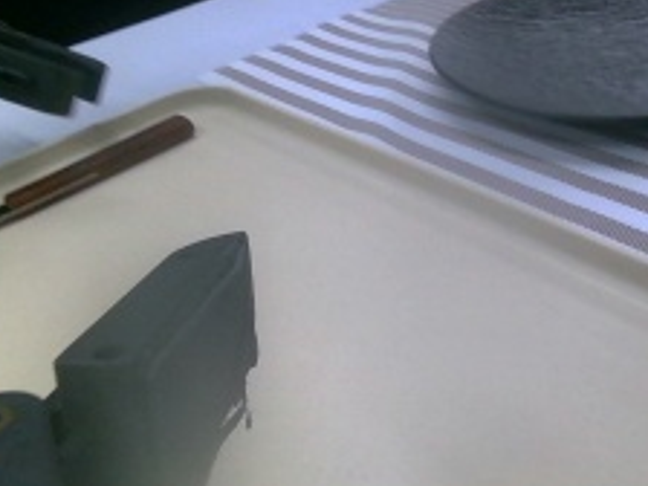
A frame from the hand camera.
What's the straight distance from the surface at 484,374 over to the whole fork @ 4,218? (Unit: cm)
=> 24.4
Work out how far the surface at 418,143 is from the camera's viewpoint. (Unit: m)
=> 0.315
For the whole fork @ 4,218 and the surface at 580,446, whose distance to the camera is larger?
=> whole fork @ 4,218
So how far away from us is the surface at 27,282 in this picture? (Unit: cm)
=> 28.2
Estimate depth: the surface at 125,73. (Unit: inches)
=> 18.6
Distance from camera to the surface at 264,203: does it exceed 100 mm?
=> yep
